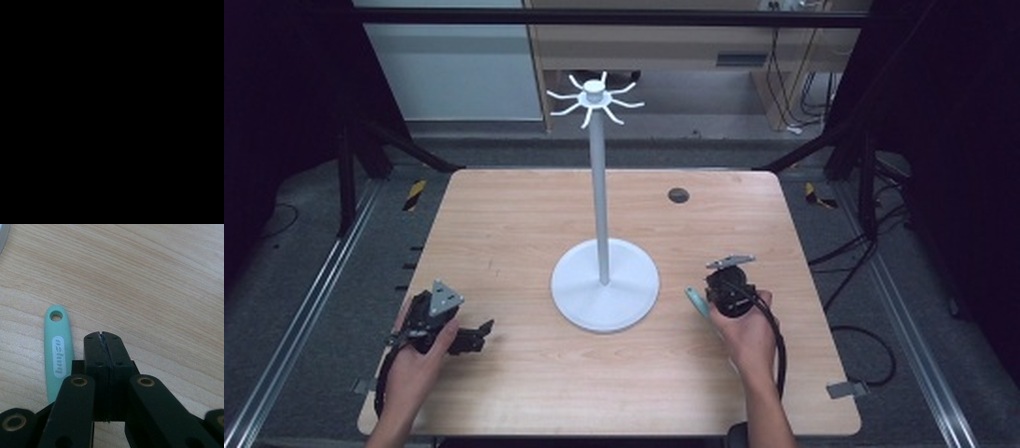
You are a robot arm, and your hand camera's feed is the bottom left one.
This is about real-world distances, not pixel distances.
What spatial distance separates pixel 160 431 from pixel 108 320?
94 millimetres

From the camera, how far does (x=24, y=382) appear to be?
11.4cm

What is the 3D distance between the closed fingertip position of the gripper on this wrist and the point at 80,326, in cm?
2.8

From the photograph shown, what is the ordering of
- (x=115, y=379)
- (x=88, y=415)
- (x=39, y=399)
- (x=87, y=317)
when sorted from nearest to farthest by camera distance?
(x=88, y=415)
(x=115, y=379)
(x=39, y=399)
(x=87, y=317)

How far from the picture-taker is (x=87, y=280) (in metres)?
0.146

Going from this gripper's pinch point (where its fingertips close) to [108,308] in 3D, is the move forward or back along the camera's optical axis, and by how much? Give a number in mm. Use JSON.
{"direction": "forward", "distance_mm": 29}

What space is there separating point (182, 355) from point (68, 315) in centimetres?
8.0

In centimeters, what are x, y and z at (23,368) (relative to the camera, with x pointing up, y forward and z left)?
(-1.9, 11.6, 5.4)

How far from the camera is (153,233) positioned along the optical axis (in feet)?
0.569

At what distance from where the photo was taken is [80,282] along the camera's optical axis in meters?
0.144

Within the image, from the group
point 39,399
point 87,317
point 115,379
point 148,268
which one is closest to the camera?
point 115,379

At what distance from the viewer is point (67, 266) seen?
5.75 inches

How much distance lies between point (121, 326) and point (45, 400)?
0.068m

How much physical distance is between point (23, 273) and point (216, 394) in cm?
15.1

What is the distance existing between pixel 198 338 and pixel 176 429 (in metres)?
0.108

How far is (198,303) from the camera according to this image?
15.9cm

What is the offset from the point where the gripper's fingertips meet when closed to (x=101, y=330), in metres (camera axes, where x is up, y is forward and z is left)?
(0.010, 0.023, 0.000)

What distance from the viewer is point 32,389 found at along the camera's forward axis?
113 mm

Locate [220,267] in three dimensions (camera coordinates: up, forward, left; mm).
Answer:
(55, 175, -86)

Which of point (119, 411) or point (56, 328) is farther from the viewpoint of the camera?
point (56, 328)

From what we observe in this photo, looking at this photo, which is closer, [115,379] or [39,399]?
[115,379]

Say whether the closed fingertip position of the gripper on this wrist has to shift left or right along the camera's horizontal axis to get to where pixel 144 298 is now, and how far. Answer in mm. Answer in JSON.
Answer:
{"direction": "right", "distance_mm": 30}

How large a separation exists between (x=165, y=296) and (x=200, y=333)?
0.117ft

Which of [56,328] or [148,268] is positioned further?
[148,268]

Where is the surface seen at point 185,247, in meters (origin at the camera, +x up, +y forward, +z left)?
(0.073, 0.176, -0.059)

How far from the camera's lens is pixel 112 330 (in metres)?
0.137

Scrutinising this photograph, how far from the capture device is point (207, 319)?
0.510 ft
